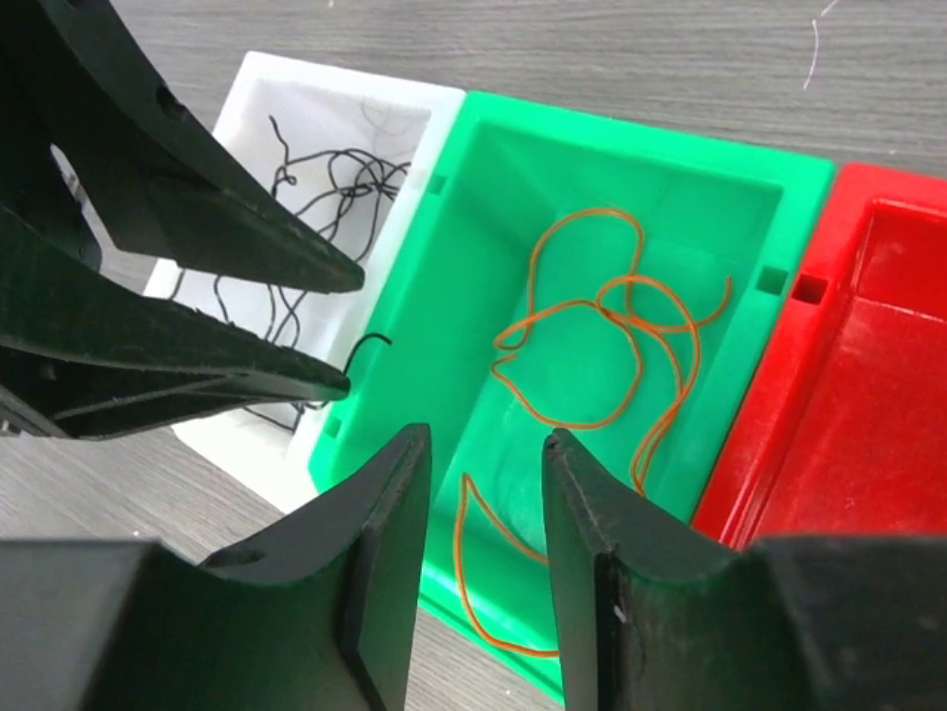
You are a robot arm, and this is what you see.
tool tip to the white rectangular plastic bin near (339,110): 176 millimetres
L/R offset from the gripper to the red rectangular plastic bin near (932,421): Right by 146 millimetres
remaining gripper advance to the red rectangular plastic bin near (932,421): 36 millimetres
